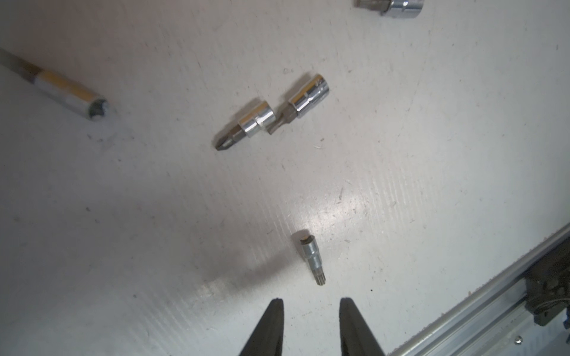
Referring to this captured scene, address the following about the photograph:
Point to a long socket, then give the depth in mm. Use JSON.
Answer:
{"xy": [74, 92], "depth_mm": 80}

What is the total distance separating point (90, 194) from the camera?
93 millimetres

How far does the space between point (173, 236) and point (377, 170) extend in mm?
130

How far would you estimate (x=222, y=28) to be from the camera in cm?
9.8

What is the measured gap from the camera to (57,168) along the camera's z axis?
0.09 meters

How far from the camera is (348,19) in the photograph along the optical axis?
115 millimetres

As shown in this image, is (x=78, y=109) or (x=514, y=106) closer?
(x=78, y=109)

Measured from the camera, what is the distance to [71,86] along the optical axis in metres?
0.08

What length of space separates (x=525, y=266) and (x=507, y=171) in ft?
0.34

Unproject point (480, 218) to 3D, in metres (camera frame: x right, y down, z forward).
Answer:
(0.164, 0.027, 0.175)

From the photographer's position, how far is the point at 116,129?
9.2 cm

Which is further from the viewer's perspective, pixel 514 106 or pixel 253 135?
pixel 514 106

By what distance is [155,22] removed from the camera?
9.0 cm

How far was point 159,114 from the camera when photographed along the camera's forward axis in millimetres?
96

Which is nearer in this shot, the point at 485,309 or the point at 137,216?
the point at 137,216

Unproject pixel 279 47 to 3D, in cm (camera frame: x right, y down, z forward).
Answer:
(-0.8, -6.9, 10.6)

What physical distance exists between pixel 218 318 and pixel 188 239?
0.05 m
